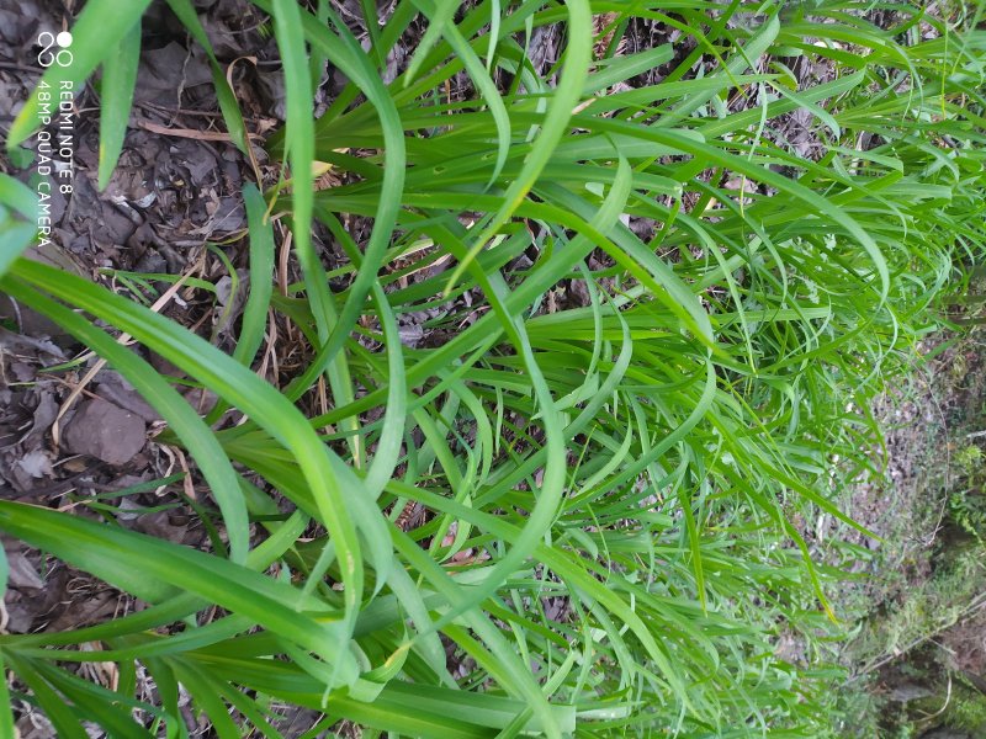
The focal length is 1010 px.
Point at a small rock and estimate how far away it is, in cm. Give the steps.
Location: (105, 432)
Opposite edges: (68, 425), (143, 439)
Apparent size = √((143 - 68)² + (439 - 425)²) = 76 px
Physical size ≈ 6.5 cm
Distance from the camera = focal length × physical size / apparent size = 1010 × 6.5 / 76 = 86.4 cm
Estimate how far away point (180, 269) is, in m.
0.925
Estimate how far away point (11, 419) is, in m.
0.832
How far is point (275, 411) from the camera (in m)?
0.607
